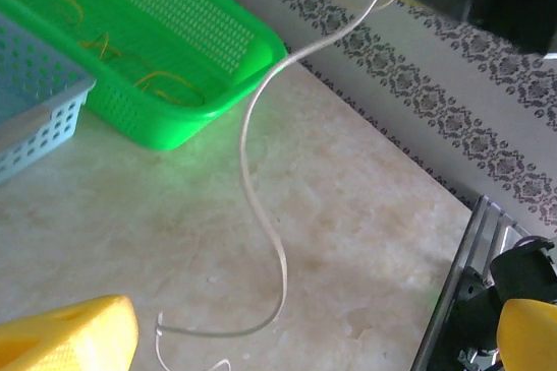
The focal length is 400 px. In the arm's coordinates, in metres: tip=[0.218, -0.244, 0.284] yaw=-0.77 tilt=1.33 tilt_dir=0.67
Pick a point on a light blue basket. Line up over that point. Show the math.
Light blue basket: pixel (41, 86)
Where the gripper would land: below the picture
Gap right in the picture ≈ -0.191 m
Gap up in the picture ≈ 0.299 m
Picture right, in the arm's axes = (cos(yaw), sin(yaw)) = (cos(-0.77), sin(-0.77)) = (0.718, -0.696)
Picture up, in the arm's axes = (-sin(yaw), cos(yaw)) = (0.696, 0.718)
Move = gap right × picture right + gap up × picture up = -0.191 × (0.718, -0.696) + 0.299 × (0.696, 0.718) = (0.071, 0.348) m
New position = tip + move = (0.218, -0.244) + (0.071, 0.348) = (0.289, 0.104) m
Distance to move = √(0.071² + 0.348²) = 0.355 m
Lined up already (within 0.02 m)? 0.355 ≥ 0.02, so no
